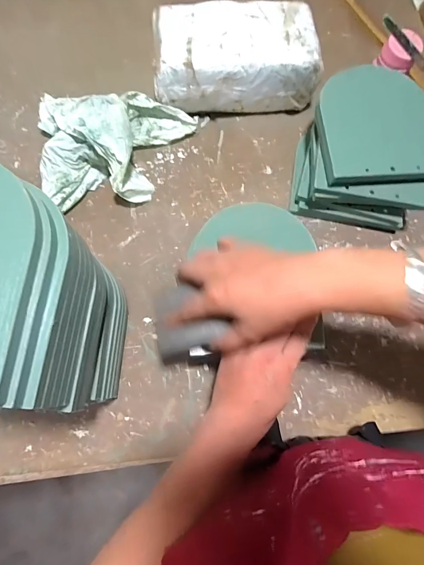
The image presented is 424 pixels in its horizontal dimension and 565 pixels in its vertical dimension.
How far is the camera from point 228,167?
51.3 cm

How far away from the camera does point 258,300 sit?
0.270m

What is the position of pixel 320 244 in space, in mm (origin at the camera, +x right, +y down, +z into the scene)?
(158, -56, 476)

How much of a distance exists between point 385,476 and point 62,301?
9.76 inches

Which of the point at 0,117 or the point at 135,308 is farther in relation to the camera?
the point at 0,117

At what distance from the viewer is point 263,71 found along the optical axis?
0.461 meters

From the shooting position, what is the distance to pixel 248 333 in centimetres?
27.8

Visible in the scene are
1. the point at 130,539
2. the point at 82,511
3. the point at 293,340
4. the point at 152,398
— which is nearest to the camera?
the point at 130,539

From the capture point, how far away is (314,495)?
191mm

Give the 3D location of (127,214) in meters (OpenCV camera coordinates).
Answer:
(-0.128, -0.103, 0.485)

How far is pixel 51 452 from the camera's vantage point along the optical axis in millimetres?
392

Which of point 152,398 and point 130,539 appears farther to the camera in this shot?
point 152,398

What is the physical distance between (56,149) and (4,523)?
1410mm

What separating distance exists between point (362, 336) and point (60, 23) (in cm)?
74.5

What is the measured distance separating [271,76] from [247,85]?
0.117ft

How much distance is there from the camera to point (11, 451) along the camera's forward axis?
0.393 meters

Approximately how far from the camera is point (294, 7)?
1.546ft

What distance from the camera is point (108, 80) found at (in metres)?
0.577

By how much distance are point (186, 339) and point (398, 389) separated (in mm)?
295

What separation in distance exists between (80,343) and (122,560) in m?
0.167

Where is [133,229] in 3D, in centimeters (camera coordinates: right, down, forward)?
(-11.7, -7.8, 47.9)

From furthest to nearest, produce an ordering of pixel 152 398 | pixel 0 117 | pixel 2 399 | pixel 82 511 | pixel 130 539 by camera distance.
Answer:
pixel 82 511
pixel 0 117
pixel 152 398
pixel 130 539
pixel 2 399

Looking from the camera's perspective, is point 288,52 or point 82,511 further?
point 82,511
